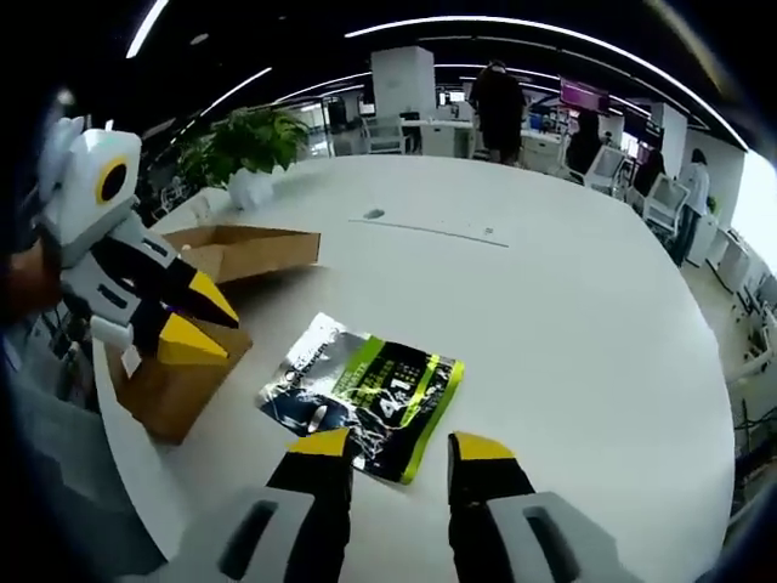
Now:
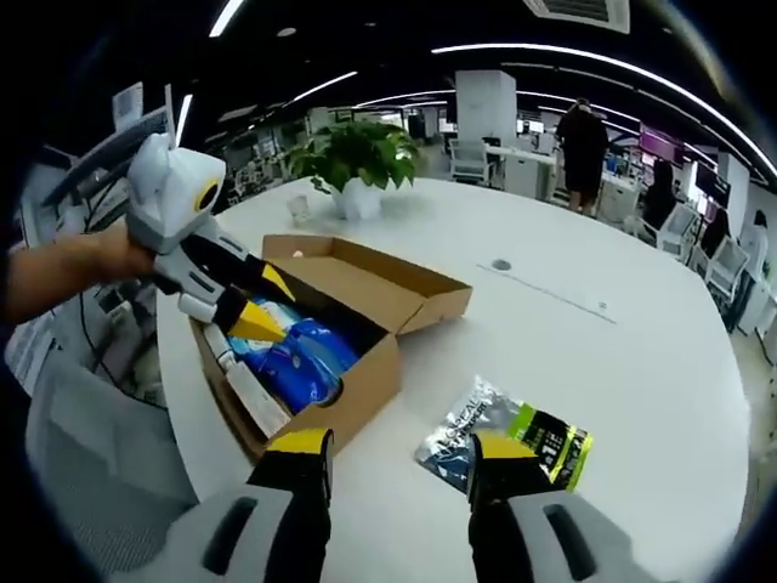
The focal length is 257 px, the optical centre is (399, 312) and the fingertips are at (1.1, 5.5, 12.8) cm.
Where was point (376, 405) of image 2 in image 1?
[231, 365]
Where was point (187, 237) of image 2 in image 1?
[98, 242]
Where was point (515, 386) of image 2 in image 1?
[363, 321]
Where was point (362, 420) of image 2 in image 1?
[217, 382]
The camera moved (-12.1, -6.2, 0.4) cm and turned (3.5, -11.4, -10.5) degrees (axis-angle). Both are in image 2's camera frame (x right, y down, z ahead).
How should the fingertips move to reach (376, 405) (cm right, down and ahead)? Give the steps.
Match in image 1: (231, 365)
Lens distortion: too large to triangulate
Estimated depth ≈ 24.8 cm
Right of the camera ≈ -2.3 cm
Down from the camera ≈ 9.4 cm
From the fingertips = (right, down, depth) - fingertips = (-2.3, 9.4, 24.8) - (1.1, 5.5, 12.8) = (-3.4, 3.9, 12.0) cm
Between the fingers? no
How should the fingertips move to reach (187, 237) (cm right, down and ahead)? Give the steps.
Match in image 1: (98, 242)
Lens distortion: too large to triangulate
Estimated depth ≈ 15.6 cm
Right of the camera ≈ -18.0 cm
Down from the camera ≈ -6.4 cm
From the fingertips = (right, down, depth) - fingertips = (-18.0, -6.4, 15.6) - (1.1, 5.5, 12.8) = (-19.1, -11.9, 2.8) cm
Between the fingers? no
